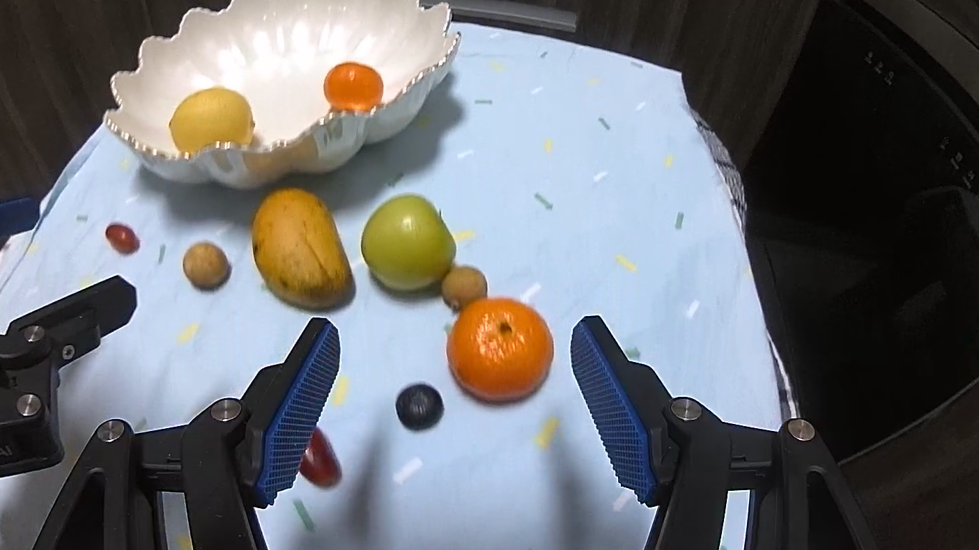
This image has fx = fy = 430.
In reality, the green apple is 1.7 in wide.
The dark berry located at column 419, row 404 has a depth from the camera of 6.8 in.
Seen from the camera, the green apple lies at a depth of 7.9 in.
